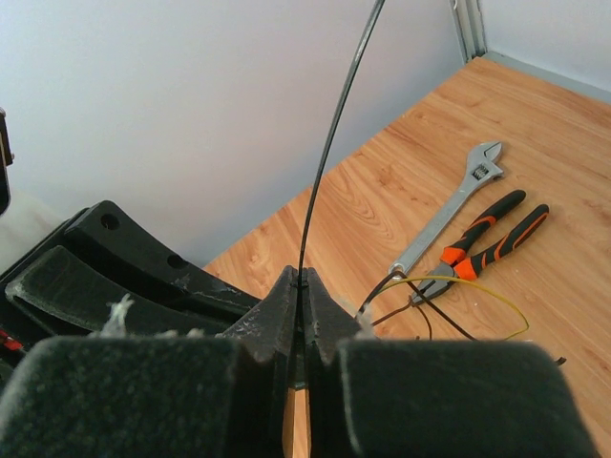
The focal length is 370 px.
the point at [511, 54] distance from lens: 63.8 cm
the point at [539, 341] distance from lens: 38.0 cm
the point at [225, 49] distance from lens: 54.7 cm
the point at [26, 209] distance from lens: 56.5 cm
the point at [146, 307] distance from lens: 14.2 cm
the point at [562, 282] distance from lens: 39.9 cm
